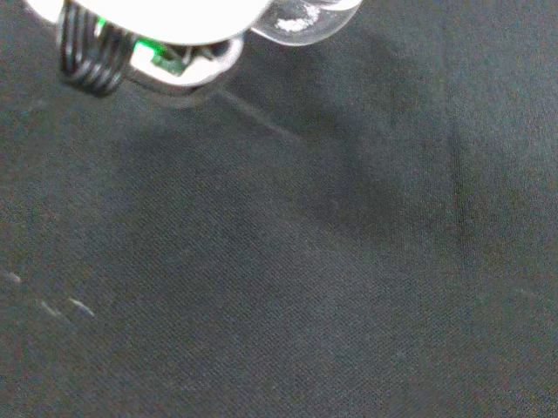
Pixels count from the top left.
Say which is nearer to the lens: the black cloth at column 305, row 288 or the surface at column 270, row 73.

The black cloth at column 305, row 288.

Along the viewing direction, how far away is the surface at column 173, row 112?

Approx. 13.8 centimetres.

Estimate depth: the surface at column 38, row 276.

Approx. 11.2 centimetres.

Please compute the straight-line distance between the black cloth at column 305, row 288 and the surface at column 519, row 349.

Approx. 6.4 centimetres.

How far does the camera sit from the surface at column 519, row 349?

Approx. 14.7 centimetres.

Compute the depth of the surface at column 226, row 171 in camera coordinates.

Approx. 13.7 centimetres.

Please tell me the depth of the surface at column 455, row 112 as seen from the camera.

Approx. 17.5 centimetres.

